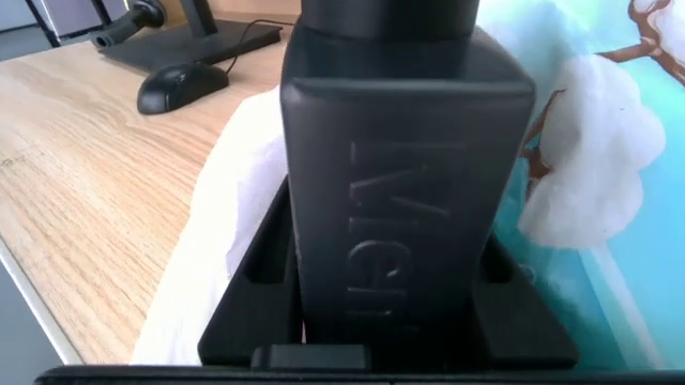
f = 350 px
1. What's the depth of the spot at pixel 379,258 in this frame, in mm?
65 millimetres.
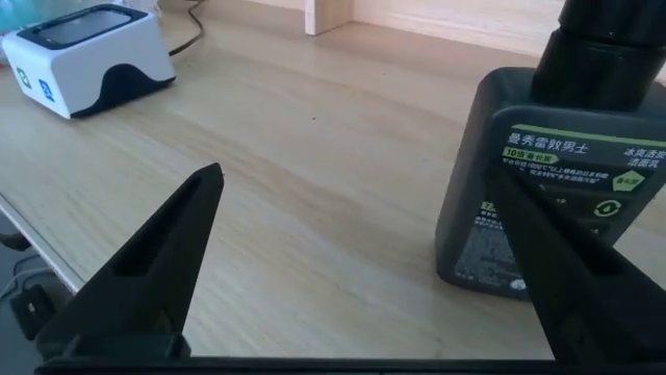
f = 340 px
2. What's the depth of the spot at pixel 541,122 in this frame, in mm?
113 millimetres.
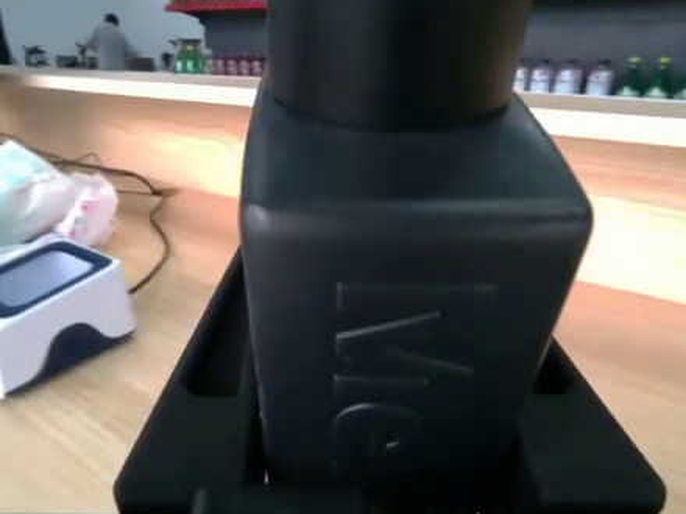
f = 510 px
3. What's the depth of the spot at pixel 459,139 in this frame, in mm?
62 millimetres.
